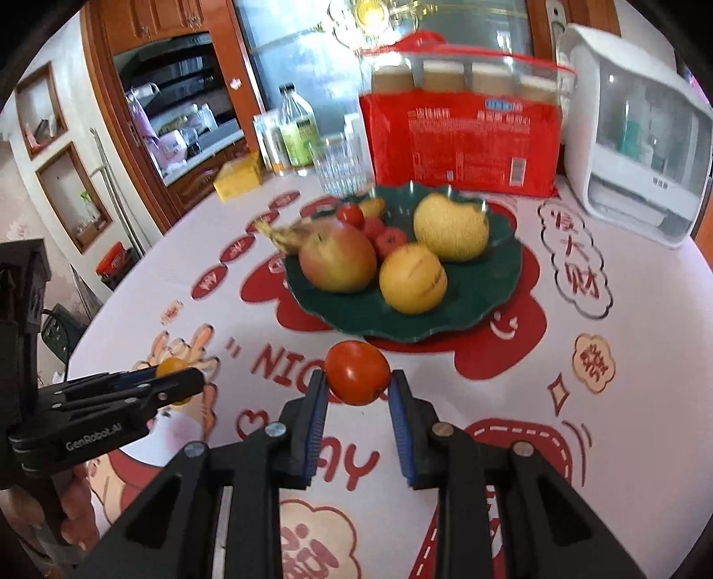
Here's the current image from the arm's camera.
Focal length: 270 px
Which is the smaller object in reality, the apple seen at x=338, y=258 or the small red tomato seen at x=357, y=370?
the small red tomato
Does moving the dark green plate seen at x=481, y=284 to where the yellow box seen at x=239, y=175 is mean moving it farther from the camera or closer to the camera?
farther
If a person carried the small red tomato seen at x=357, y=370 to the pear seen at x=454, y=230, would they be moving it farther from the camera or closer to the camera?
farther
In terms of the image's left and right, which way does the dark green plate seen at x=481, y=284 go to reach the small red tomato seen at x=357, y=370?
left
